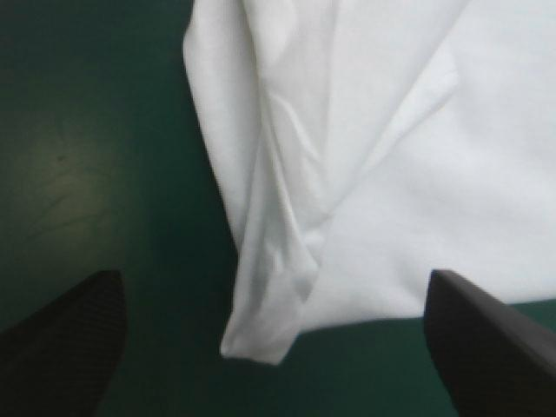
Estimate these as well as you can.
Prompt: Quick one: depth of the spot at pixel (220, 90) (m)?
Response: 0.140 meters from the camera.

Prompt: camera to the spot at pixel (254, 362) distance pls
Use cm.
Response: About 16.3 centimeters from the camera.

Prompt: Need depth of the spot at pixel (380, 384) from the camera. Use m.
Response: 0.165 meters.

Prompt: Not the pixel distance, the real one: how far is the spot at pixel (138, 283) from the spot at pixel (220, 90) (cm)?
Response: Roughly 7.4 centimeters.

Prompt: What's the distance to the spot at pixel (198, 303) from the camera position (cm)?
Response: Its depth is about 15.8 centimeters.

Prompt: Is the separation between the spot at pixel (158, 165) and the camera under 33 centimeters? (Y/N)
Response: Y

